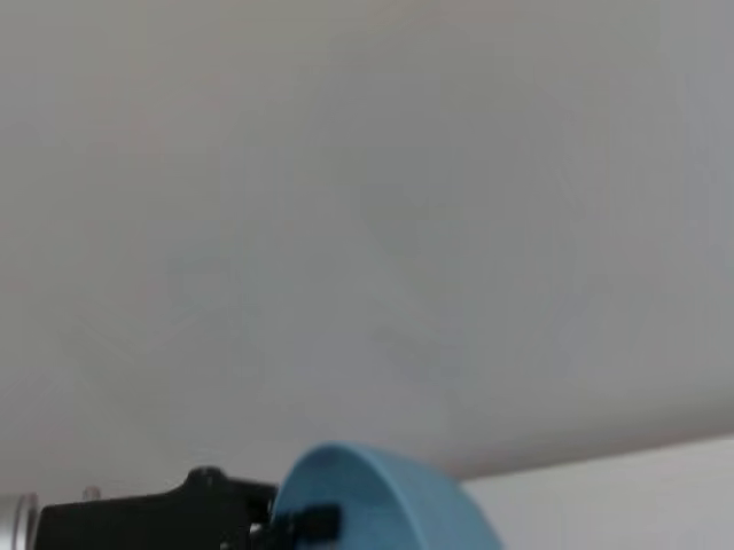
- Seen from the camera, which is farther off, point (686, 127) or point (372, 158)? Tell me briefly.
- Farther: point (372, 158)
- Camera-to-point (554, 299) range? Tell me briefly.
- I'd estimate 18 in.
- At what distance from the camera does point (624, 92) appear? Tell me briefly.
- Around 14 in.
